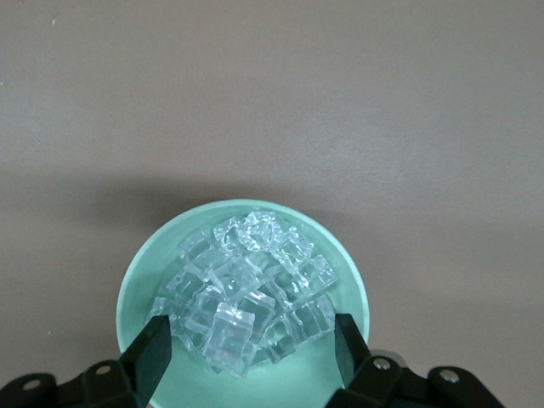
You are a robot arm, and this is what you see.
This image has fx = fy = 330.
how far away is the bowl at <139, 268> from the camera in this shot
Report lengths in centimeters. ~17.8 centimeters
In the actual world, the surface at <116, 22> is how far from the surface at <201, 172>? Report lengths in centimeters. ~11.1 centimeters
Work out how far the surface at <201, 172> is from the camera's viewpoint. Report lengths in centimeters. ~21.8 centimeters
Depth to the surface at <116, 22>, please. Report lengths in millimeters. ~210 millimeters
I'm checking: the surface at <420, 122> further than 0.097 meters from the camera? yes
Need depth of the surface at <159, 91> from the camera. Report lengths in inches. ~8.4 inches
